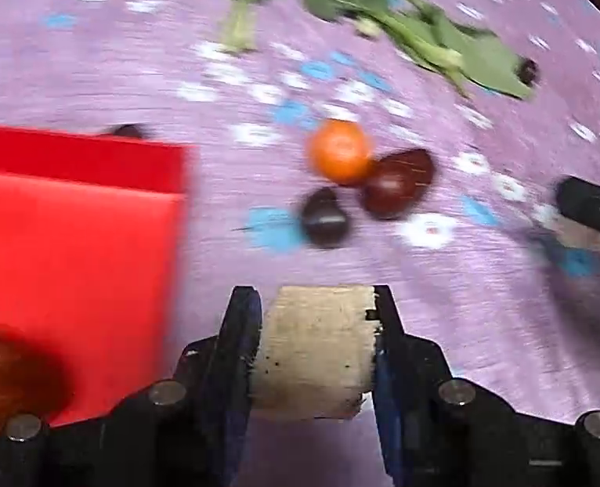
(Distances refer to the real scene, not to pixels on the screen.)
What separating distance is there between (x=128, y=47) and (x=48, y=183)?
0.136m

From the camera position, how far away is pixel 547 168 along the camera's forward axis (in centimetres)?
30.3

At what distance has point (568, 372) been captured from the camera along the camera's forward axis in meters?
0.205

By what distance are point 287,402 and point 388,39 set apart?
34.0 centimetres

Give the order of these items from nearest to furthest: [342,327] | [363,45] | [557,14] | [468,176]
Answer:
1. [342,327]
2. [468,176]
3. [363,45]
4. [557,14]

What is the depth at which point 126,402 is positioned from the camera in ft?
0.266

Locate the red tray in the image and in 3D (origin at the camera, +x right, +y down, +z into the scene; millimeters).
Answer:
[1,258], at (-136, 11, 190)

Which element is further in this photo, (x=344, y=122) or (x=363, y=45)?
(x=363, y=45)

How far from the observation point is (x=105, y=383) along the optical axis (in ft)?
0.558

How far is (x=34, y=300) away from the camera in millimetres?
183

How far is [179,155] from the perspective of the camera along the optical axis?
0.208m

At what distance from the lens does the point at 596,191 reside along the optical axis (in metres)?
0.179

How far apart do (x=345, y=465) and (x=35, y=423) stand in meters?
0.125

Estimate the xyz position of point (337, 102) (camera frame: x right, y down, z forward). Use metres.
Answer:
(0.024, -0.090, 0.299)

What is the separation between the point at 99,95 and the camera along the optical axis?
0.266 m

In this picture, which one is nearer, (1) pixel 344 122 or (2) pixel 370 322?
(2) pixel 370 322

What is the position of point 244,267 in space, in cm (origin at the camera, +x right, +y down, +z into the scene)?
(-2.5, 1.1, 21.6)

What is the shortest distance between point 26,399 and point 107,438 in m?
0.088
